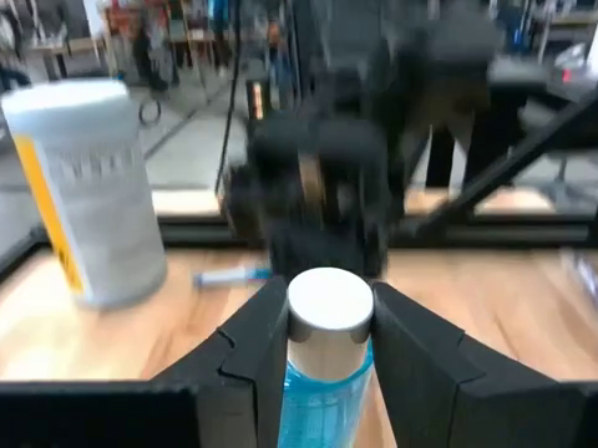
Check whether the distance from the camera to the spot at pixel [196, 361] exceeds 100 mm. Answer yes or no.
no
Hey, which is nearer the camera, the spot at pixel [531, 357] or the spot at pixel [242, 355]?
spot at pixel [242, 355]
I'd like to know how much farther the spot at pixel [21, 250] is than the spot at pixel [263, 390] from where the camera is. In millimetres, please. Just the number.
431
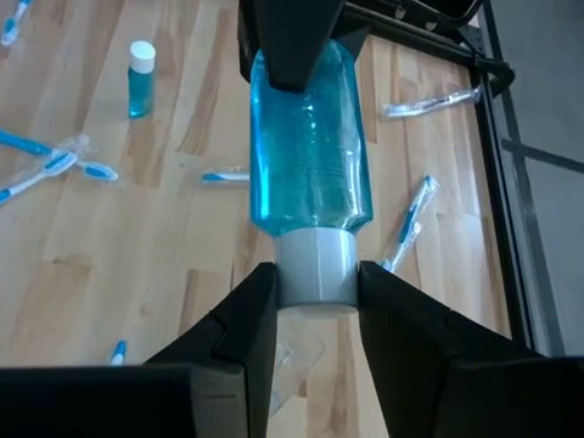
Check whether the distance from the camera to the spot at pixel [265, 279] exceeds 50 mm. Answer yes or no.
yes
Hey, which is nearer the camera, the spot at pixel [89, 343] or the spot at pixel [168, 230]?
spot at pixel [89, 343]
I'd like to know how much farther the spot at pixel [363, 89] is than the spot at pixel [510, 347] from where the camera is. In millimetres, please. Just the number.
505
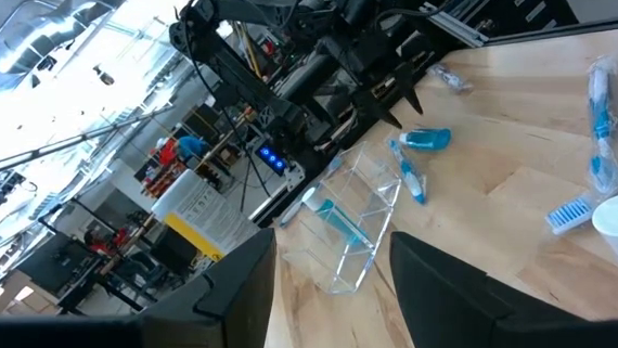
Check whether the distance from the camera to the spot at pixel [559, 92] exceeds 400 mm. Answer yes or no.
no
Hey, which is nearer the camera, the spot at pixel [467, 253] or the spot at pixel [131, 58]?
spot at pixel [467, 253]
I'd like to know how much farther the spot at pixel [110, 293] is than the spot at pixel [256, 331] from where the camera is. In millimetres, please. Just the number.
2982
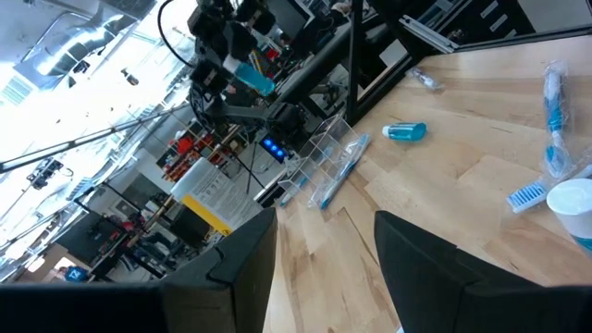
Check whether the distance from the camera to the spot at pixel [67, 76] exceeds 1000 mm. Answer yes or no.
yes
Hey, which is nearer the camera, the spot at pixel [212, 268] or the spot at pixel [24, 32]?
spot at pixel [212, 268]
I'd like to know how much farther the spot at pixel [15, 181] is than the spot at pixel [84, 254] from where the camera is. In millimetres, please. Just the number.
628
